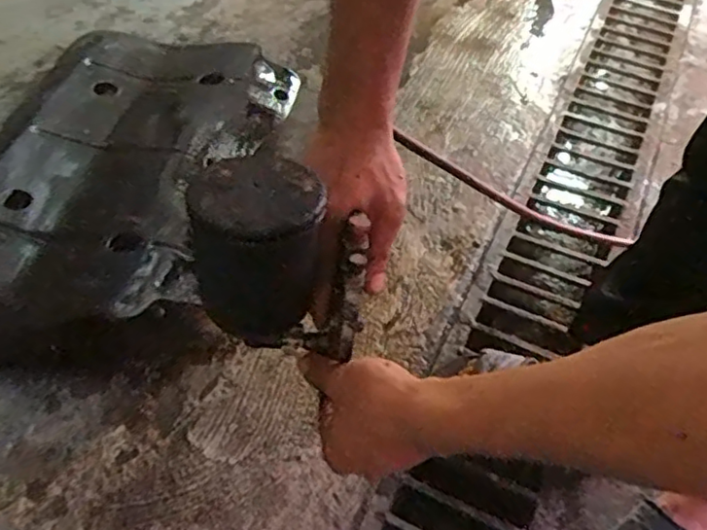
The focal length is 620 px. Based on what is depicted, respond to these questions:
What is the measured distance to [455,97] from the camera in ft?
4.047

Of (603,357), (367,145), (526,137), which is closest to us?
(603,357)

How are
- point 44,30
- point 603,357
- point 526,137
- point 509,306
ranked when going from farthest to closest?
point 44,30 → point 526,137 → point 509,306 → point 603,357

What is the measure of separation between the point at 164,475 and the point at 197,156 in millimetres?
490

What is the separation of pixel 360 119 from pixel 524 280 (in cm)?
62.3

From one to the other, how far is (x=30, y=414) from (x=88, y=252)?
0.743 ft

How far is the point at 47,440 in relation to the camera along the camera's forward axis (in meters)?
0.814

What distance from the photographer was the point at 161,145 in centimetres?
101.6

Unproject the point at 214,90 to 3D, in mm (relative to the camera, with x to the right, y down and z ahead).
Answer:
(-248, -313, 1111)

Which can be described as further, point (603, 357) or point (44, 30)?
point (44, 30)

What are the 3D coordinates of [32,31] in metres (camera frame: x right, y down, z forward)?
(-0.709, -0.518, 1.383)

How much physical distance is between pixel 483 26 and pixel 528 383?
127.7 cm

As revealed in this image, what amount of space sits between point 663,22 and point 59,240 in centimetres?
168.0

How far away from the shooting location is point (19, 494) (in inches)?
30.50

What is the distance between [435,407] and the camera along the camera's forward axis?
34.1cm

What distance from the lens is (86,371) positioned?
0.863 metres

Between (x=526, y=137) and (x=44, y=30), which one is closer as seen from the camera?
(x=526, y=137)

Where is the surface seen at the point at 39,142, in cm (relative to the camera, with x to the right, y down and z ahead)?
(-50.2, -19.7, 100.9)

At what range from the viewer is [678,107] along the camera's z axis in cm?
121.2

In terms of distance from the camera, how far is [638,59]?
62.96 inches

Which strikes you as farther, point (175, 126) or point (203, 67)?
point (203, 67)

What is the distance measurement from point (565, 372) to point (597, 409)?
32 millimetres

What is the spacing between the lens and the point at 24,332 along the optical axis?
2.851 feet
